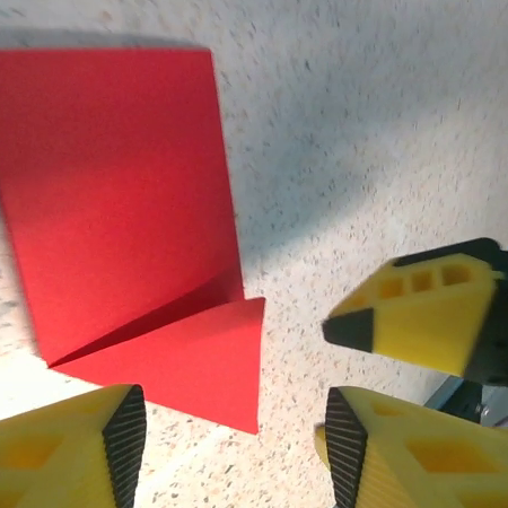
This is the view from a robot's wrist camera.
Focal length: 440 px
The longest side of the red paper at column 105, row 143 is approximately 142 mm.
